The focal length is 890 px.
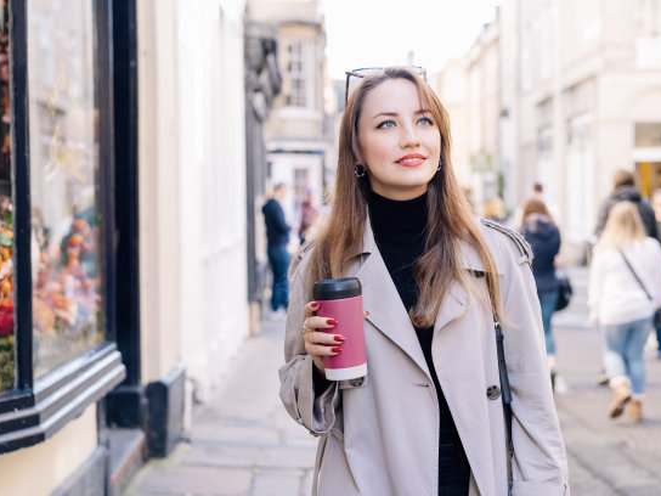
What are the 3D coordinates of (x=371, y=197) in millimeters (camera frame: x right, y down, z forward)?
(111, -137, 2409)

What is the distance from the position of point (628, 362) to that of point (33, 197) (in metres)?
5.04

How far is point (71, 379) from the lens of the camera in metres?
3.94

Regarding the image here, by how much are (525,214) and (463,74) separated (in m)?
47.9

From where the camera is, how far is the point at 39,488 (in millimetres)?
3739

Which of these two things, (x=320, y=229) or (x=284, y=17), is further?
(x=284, y=17)

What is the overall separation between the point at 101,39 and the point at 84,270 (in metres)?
1.28

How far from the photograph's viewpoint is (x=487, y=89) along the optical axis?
40596 mm

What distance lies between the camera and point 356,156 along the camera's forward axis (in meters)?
2.39

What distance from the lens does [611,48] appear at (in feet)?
70.4

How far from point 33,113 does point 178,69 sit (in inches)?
102

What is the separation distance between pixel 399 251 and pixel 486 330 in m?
0.31

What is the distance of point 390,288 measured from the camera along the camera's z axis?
88.6 inches

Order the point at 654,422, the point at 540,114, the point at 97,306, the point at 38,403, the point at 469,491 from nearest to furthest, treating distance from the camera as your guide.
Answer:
the point at 469,491 < the point at 38,403 < the point at 97,306 < the point at 654,422 < the point at 540,114

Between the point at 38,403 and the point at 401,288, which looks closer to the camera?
the point at 401,288

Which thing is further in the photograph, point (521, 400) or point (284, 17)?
point (284, 17)

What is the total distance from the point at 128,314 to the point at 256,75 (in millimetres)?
7553

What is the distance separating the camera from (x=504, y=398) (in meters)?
2.25

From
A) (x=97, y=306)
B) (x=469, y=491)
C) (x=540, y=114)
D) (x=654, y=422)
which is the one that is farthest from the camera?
(x=540, y=114)

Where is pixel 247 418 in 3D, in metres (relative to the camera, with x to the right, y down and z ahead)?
(-0.67, 1.37, 7.13)

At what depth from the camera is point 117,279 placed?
563 cm

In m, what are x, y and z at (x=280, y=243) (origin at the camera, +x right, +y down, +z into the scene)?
(-0.74, -0.06, 13.11)

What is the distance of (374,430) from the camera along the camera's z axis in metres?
2.20
